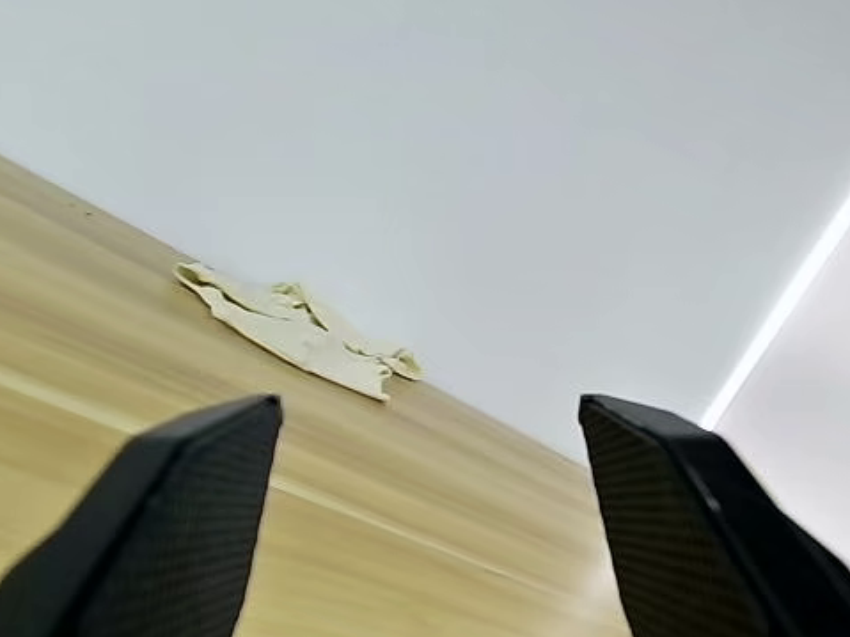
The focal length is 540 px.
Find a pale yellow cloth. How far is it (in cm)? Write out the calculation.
Position in the image: (286, 320)
Endpoints: (190, 262), (388, 378)
Size in pixels = √((388 − 190)² + (378 − 262)²) = 229 px
Physical size ≈ 23.8 cm
Distance from the camera = focal length × physical size ÷ size in pixels = 540 × 23.8 ÷ 229 = 56.1 cm
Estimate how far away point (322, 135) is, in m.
0.555
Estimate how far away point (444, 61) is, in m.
0.558
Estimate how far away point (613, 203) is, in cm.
66.0
